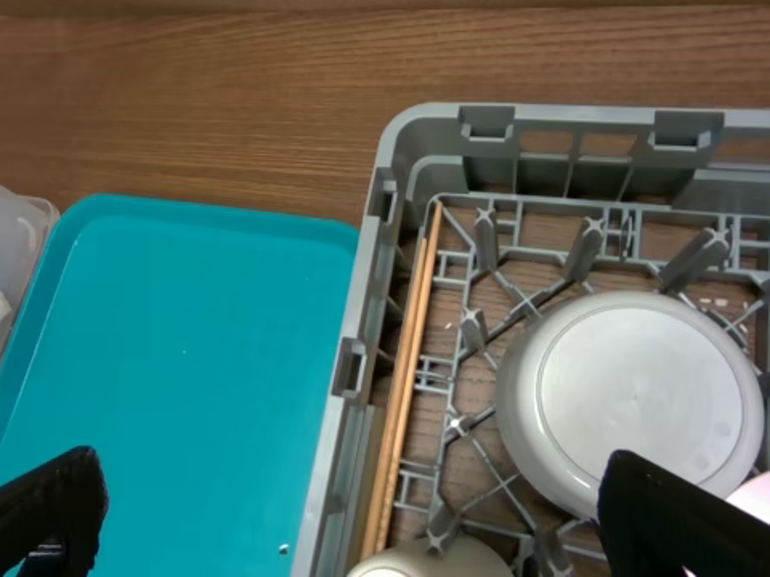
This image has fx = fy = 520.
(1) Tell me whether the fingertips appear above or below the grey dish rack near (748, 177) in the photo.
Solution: In the photo, the fingertips are below the grey dish rack near (748, 177).
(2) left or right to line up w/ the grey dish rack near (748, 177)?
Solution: Right.
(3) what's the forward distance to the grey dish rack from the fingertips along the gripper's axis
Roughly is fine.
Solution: Approx. 20 centimetres.
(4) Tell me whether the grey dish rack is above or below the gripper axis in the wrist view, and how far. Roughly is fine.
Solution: Up 1 centimetre.
